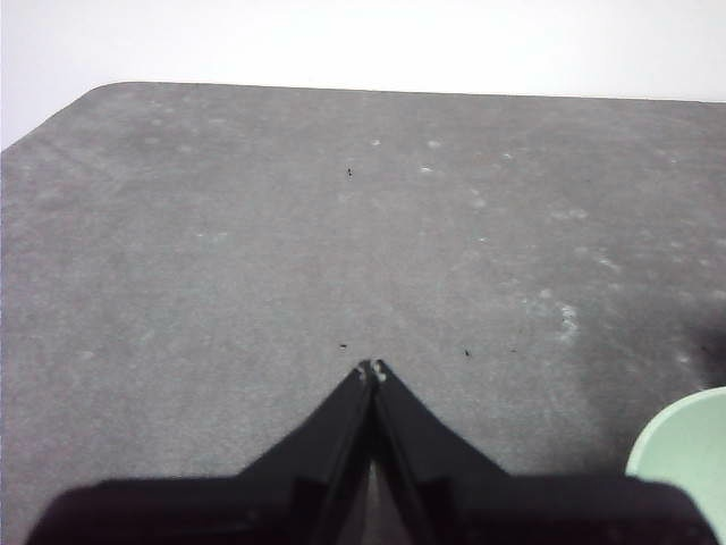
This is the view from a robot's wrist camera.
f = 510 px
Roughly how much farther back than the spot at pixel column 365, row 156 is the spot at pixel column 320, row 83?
7.4 in
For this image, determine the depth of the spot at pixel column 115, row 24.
26.8 in
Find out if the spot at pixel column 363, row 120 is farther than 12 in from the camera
Yes
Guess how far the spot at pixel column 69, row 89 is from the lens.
28.4 in
